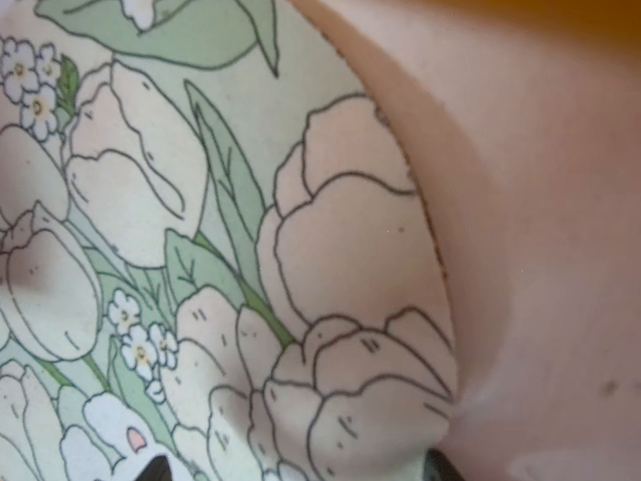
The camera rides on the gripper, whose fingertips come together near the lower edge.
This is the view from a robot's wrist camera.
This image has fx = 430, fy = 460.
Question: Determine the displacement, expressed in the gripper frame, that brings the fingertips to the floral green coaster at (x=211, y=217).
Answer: left by 24 mm / up by 44 mm / forward by 32 mm

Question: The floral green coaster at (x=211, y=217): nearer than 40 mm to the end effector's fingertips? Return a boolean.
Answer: false

